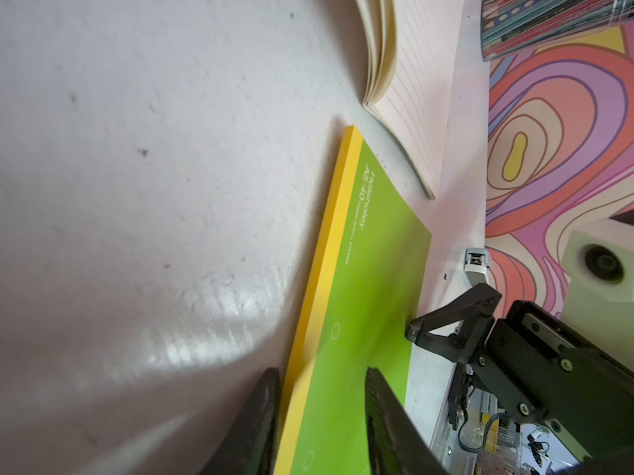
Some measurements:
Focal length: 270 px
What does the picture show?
A gripper is over a green pad with a yellow edge on a white table, with a lined notebook, another robot arm and a colourful swirly backdrop nearby.
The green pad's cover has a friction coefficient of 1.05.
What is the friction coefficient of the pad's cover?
1.05
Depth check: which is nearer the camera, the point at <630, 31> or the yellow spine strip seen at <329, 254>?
The yellow spine strip seen at <329, 254>
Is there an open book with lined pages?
Yes, at the top.
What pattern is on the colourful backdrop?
Swirling, curved bands
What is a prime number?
It is a whole number greater than 1 that divides evenly only by 1 and itself.
